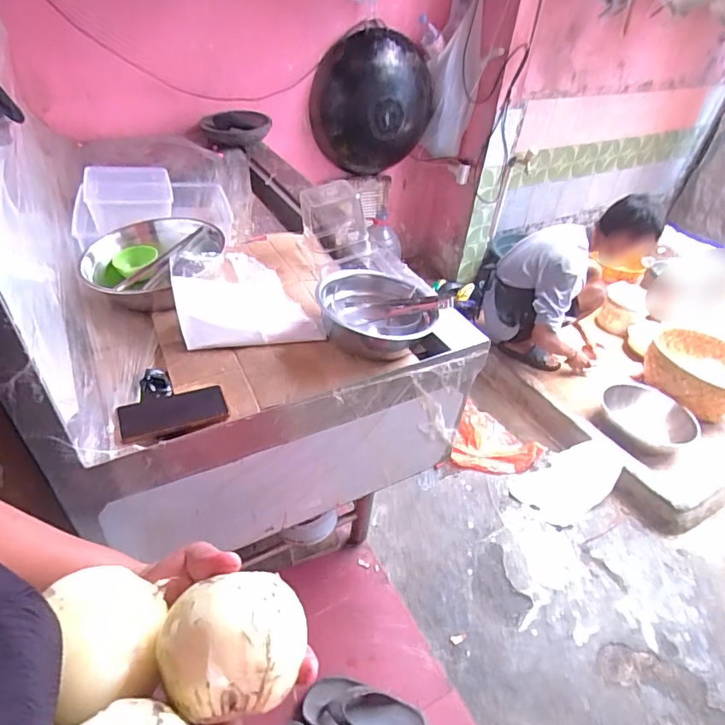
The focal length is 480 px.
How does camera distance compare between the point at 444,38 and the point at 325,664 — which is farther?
the point at 444,38

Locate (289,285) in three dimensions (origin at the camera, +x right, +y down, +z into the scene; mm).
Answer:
(-170, -180, 1125)

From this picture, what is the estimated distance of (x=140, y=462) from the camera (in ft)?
2.438

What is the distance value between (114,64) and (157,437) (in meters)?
1.464

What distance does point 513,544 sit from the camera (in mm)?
1546

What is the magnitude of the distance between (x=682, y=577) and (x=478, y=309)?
1348mm

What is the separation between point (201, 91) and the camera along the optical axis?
5.753 ft

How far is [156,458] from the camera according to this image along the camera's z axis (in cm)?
75.4

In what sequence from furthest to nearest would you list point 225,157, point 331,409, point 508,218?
1. point 508,218
2. point 225,157
3. point 331,409

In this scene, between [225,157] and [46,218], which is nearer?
[46,218]

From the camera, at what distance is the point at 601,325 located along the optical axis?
2366 mm

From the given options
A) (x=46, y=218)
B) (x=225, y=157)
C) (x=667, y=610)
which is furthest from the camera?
(x=225, y=157)

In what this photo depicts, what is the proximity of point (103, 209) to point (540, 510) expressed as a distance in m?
1.602

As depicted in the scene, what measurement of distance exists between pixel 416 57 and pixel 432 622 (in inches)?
79.07

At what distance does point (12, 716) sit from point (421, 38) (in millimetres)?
2224

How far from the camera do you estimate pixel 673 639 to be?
1.372 meters

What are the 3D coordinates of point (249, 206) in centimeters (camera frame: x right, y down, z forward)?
(-36.4, -50.1, 155.8)

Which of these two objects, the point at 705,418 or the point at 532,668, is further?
the point at 705,418

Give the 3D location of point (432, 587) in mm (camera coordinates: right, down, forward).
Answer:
(203, 655, 1410)

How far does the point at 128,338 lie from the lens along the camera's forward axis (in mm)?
928

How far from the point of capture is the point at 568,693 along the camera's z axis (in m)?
1.227

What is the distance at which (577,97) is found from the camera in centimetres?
227.2

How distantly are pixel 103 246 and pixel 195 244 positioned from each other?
193 mm
